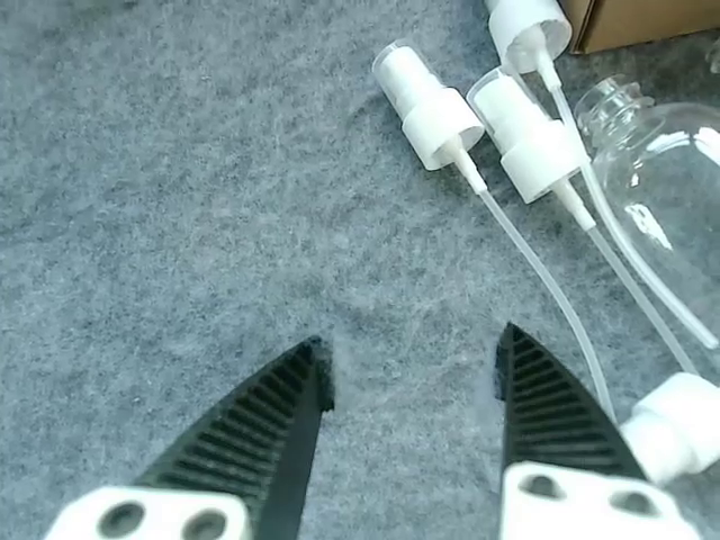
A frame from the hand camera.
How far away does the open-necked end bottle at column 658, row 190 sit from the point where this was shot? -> 15.6 centimetres.
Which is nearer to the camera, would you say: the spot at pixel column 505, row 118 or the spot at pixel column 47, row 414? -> Looks like the spot at pixel column 505, row 118.
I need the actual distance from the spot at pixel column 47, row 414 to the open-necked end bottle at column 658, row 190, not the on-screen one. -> My estimate is 22.5 centimetres.
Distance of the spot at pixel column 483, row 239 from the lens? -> The spot at pixel column 483, row 239 sits about 17.2 centimetres away.
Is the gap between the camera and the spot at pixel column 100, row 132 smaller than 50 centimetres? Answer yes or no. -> Yes.
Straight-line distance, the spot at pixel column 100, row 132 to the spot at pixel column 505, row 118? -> They're about 15.9 centimetres apart.
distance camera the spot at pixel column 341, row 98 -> It's about 19.1 centimetres away.
